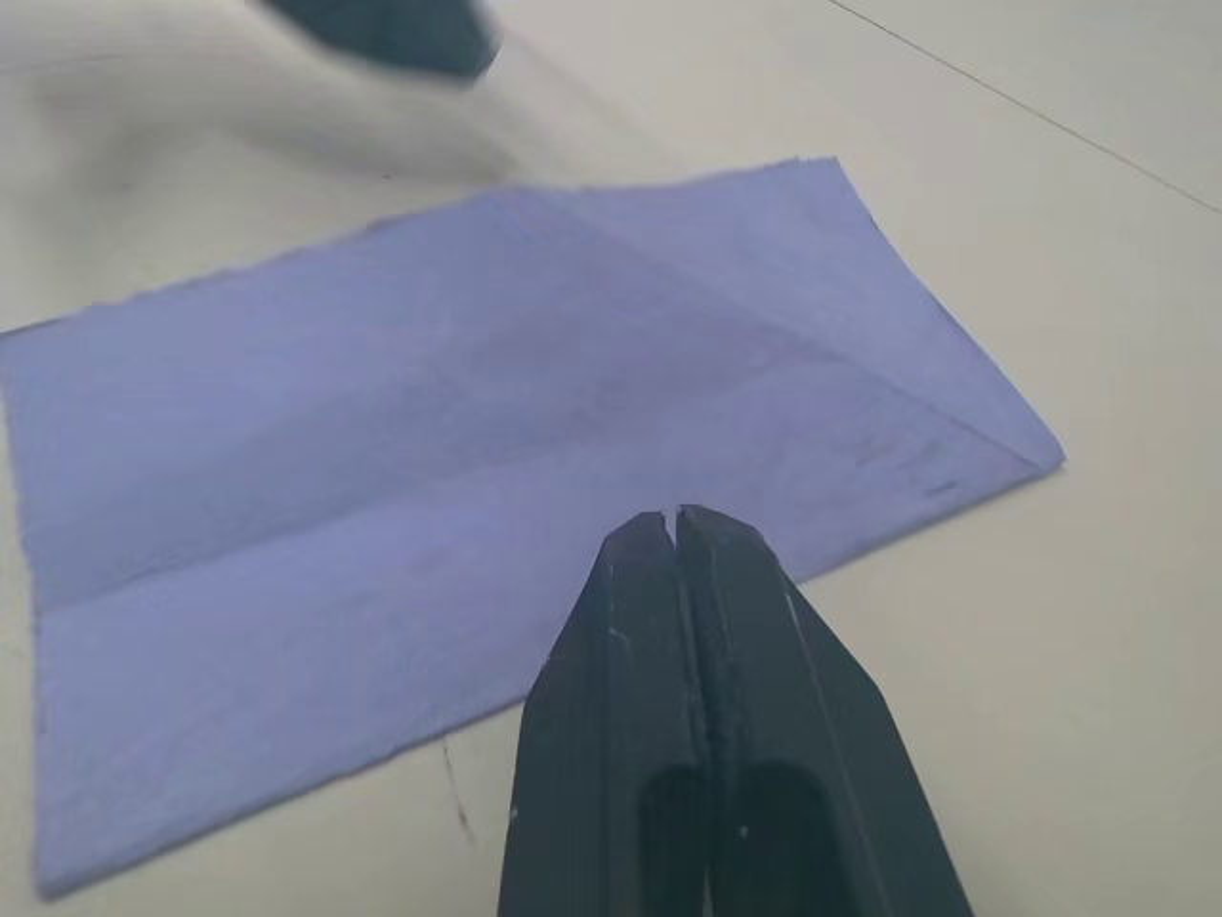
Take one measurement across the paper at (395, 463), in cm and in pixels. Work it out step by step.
True size ≈ 16.8 cm
Edges: (36, 613), (894, 255)
Apparent size = √((894 − 36)² + (613 − 255)²) = 930 px
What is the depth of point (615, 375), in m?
0.13
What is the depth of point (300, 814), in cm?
8.6
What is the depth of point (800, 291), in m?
0.15
